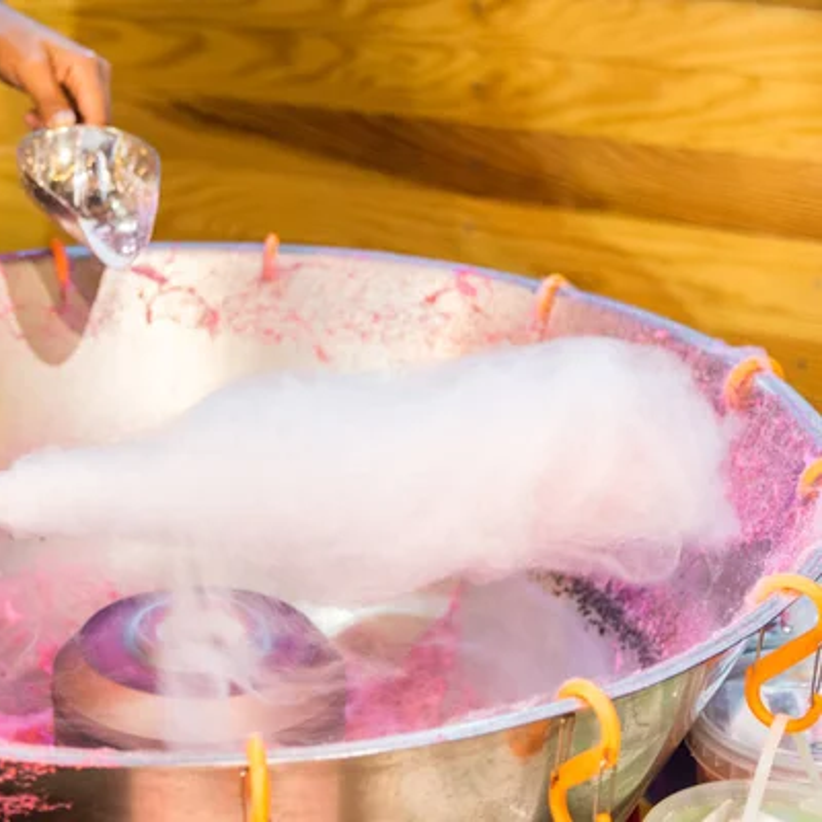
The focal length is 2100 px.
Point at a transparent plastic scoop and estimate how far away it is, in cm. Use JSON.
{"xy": [95, 188], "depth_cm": 136.5}
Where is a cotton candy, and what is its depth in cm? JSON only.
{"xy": [403, 473], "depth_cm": 125.9}
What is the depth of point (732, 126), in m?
1.582
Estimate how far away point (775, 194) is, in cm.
158.2
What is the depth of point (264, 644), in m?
1.180
